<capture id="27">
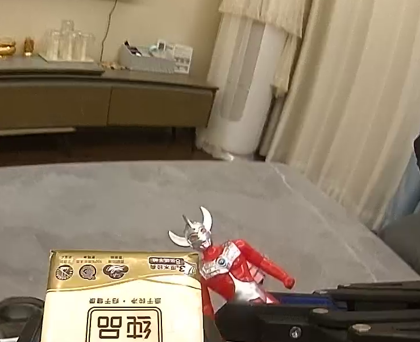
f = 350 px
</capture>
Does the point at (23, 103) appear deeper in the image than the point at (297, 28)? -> No.
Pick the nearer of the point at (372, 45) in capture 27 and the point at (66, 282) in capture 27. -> The point at (66, 282) in capture 27.
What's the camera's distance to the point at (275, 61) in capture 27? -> ~189 cm.
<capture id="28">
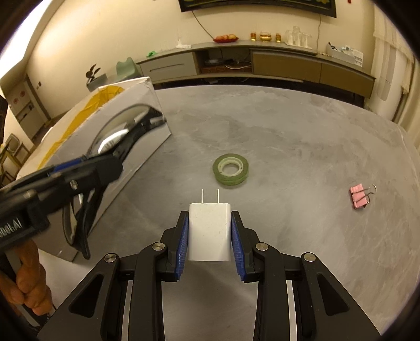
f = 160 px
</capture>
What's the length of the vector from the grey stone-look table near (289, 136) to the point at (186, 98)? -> ~27 cm.
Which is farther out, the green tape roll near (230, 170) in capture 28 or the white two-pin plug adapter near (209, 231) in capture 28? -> The green tape roll.
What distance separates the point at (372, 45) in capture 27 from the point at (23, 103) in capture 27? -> ~172 cm.
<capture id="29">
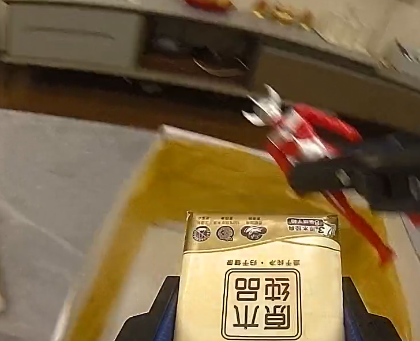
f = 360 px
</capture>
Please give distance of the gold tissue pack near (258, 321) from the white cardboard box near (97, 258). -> ~14 cm.
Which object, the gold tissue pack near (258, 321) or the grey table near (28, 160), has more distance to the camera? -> The grey table.
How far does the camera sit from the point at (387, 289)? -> ~26 cm.
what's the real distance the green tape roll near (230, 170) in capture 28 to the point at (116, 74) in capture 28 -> ~244 cm.
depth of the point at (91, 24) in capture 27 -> ~165 cm.
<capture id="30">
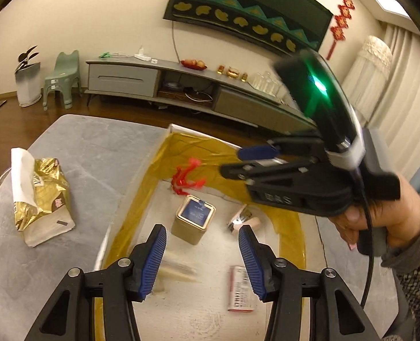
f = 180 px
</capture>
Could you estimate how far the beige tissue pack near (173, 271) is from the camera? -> ~21 cm.
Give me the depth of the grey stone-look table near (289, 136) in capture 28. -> ~24 cm.
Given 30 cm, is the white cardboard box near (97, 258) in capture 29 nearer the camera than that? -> Yes.
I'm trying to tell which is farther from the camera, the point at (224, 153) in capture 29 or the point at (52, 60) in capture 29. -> The point at (52, 60) in capture 29.
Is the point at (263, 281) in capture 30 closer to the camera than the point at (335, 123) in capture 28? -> Yes.
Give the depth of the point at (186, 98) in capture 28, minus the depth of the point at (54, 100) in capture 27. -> -97 cm.
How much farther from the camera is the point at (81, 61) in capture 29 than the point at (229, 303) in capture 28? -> 128 cm.
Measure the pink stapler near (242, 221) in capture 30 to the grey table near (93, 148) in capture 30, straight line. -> ~34 cm.
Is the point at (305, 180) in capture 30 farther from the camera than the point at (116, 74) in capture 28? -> No.
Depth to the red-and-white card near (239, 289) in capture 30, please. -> ~20 cm.
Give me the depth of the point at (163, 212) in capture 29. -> ~37 cm.
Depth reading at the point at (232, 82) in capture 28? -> ~139 cm.
